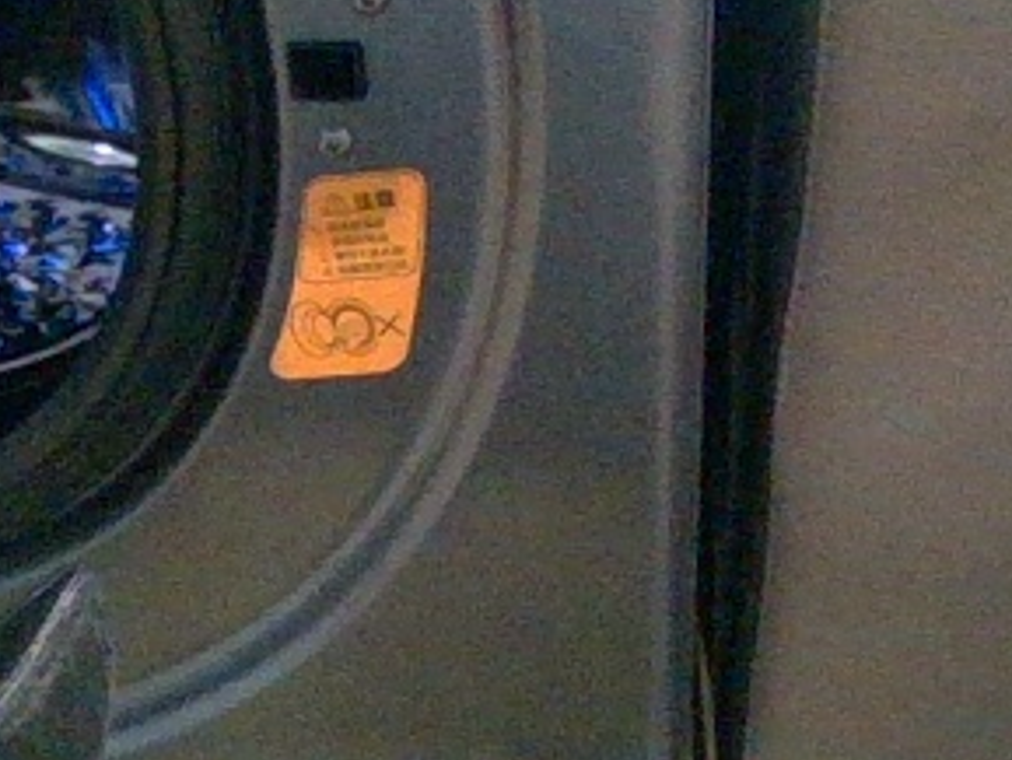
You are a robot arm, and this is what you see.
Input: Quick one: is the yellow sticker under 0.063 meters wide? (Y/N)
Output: Y
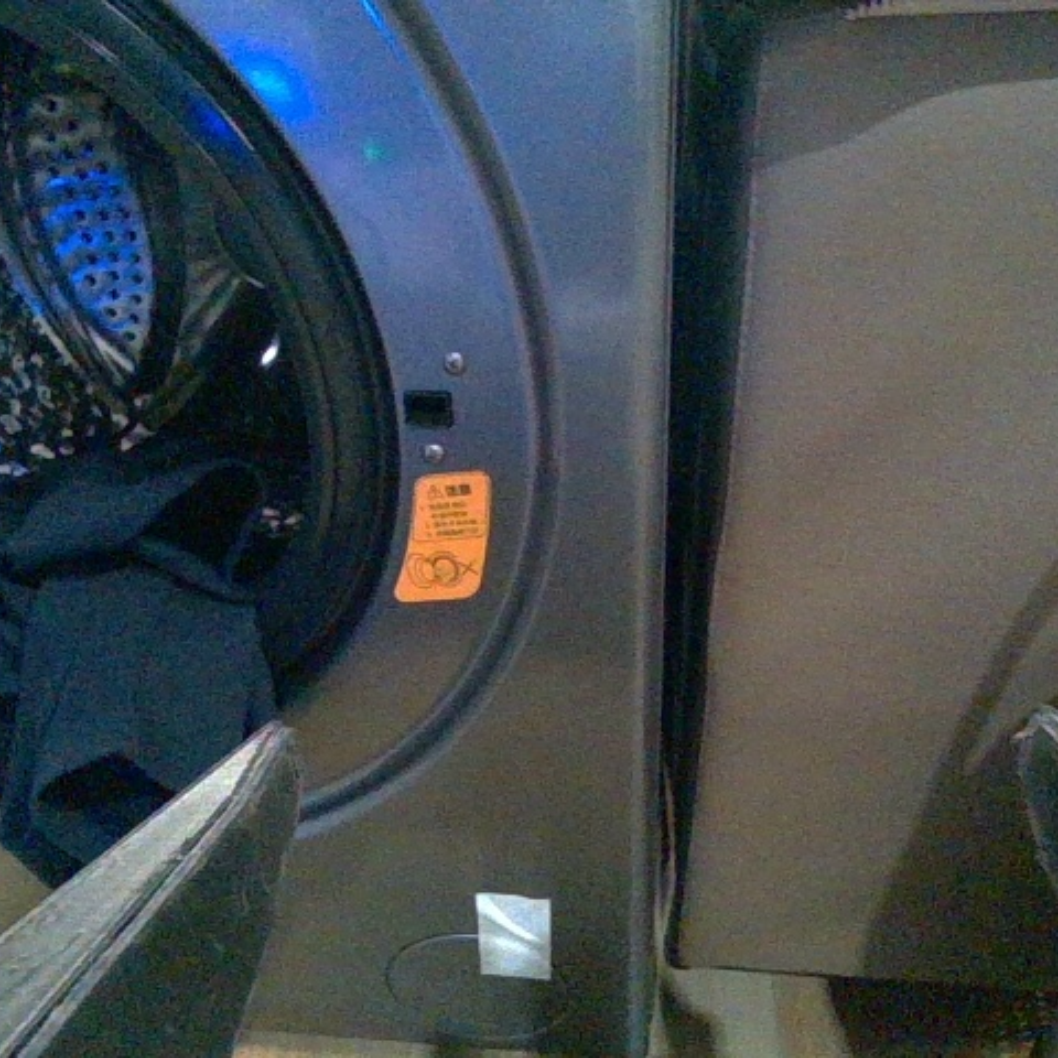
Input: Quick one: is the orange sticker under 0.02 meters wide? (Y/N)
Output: N
